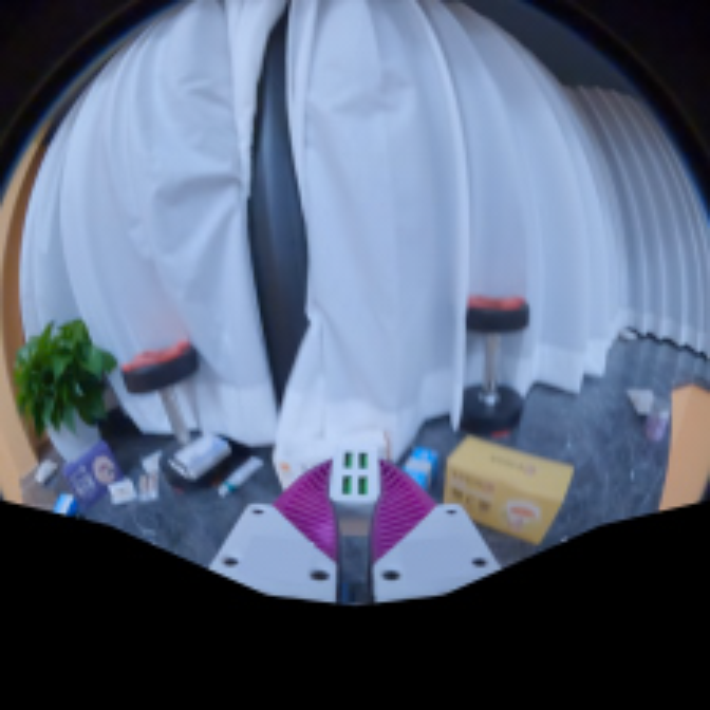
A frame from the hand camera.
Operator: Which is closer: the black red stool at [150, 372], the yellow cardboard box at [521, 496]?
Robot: the yellow cardboard box
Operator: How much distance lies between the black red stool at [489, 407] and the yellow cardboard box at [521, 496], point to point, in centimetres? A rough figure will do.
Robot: 30 centimeters
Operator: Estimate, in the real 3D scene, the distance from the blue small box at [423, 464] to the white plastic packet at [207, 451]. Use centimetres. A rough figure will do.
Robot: 38 centimeters
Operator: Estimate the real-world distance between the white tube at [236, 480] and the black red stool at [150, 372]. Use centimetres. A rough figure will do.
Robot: 26 centimeters
